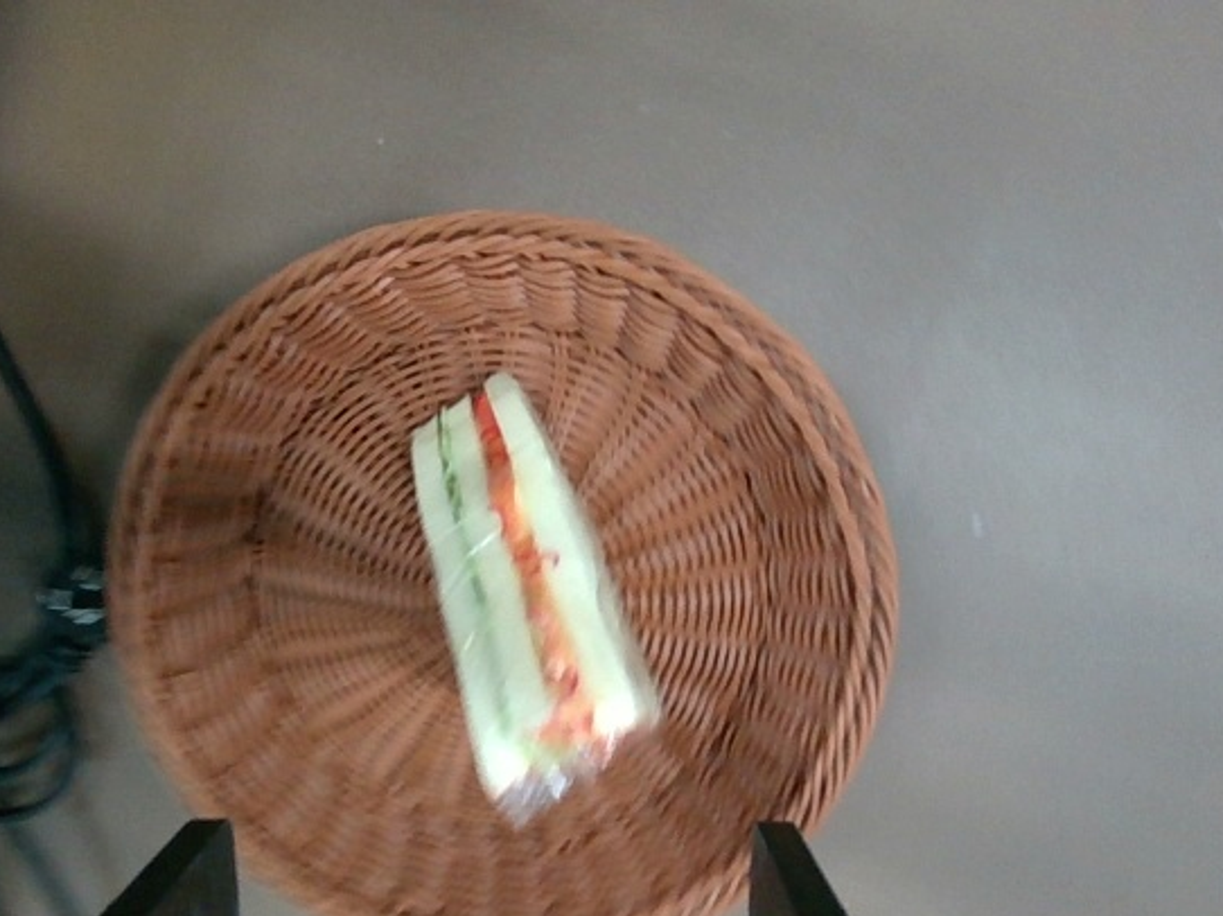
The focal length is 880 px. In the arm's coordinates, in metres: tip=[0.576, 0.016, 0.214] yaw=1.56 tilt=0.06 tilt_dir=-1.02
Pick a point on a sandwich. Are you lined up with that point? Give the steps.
Sandwich: pixel (526, 596)
Where the gripper would land: (541, 662)
Gap right in the picture ≈ -0.005 m
Gap up in the picture ≈ 0.016 m
Picture right, in the arm's axes = (cos(yaw), sin(yaw)) = (cos(1.56), sin(1.56)) = (0.011, 1.000)
Picture up, in the arm's axes = (-sin(yaw), cos(yaw)) = (-1.000, 0.011)
Move = gap right × picture right + gap up × picture up = -0.005 × (0.011, 1.000) + 0.016 × (-1.000, 0.011) = (-0.016, -0.005) m
Goal = tip + move = (0.576, 0.016) + (-0.016, -0.005) = (0.560, 0.011) m
Length of the move = √((-0.016)² + (-0.005)²) = 0.017 m
Lined up (within 0.02 m)? 0.017 < 0.02, so yes
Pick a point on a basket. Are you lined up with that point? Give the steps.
Basket: pixel (292, 407)
Where the gripper would land: (541, 662)
Gap right in the picture ≈ -0.103 m
Gap up in the picture ≈ 0.074 m
Picture right, in the arm's axes = (cos(yaw), sin(yaw)) = (cos(1.56), sin(1.56)) = (0.011, 1.000)
Picture up, in the arm's axes = (-sin(yaw), cos(yaw)) = (-1.000, 0.011)
Move = gap right × picture right + gap up × picture up = -0.103 × (0.011, 1.000) + 0.074 × (-1.000, 0.011) = (-0.075, -0.102) m
Goal = tip + move = (0.576, 0.016) + (-0.075, -0.102) = (0.501, -0.086) m
Length of the move = √((-0.075)² + (-0.102)²) = 0.127 m
Lined up (within 0.02 m)? 0.127 ≥ 0.02, so no
